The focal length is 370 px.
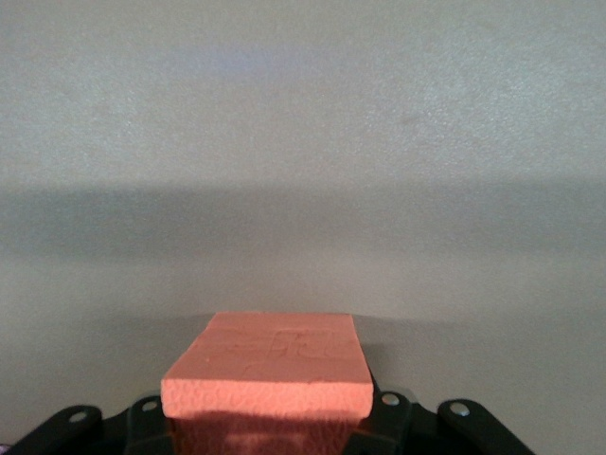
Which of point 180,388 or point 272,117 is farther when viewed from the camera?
point 272,117

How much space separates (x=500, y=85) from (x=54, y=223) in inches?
7.57

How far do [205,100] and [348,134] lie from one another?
0.192ft

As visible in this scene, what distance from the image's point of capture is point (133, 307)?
160 millimetres

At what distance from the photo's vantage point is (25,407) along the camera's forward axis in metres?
0.17

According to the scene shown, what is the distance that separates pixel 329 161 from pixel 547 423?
15.7cm

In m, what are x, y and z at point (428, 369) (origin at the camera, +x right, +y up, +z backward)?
(0.056, -0.063, -0.164)

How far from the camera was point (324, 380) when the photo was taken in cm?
10.2

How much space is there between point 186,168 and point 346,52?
78 millimetres

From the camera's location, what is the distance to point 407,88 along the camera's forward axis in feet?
0.47

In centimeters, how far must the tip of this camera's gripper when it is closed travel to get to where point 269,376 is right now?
6.2

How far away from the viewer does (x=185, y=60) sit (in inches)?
5.64

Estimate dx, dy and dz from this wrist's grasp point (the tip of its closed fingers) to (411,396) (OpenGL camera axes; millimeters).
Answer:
(59, -16, -1)

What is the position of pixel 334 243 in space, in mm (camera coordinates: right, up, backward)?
(12, -6, -153)

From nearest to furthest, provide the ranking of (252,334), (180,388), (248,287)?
(180,388) → (252,334) → (248,287)

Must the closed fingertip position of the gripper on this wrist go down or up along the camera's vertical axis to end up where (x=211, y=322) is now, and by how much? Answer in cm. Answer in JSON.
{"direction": "up", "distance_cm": 2.2}

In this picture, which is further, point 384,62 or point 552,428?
point 552,428

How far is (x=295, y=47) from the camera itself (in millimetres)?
142

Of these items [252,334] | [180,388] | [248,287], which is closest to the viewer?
[180,388]

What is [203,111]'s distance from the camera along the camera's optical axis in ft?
0.48

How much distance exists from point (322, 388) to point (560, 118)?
0.14 metres

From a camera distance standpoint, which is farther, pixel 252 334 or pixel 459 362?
pixel 459 362

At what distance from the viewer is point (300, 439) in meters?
0.10

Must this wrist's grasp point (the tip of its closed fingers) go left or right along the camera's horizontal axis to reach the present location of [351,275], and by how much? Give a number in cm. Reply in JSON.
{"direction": "right", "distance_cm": 3.1}

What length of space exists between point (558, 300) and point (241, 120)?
15.5cm

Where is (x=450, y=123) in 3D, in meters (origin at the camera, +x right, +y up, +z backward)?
(0.058, 0.042, -0.146)

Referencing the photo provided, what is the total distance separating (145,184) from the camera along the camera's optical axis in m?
0.15
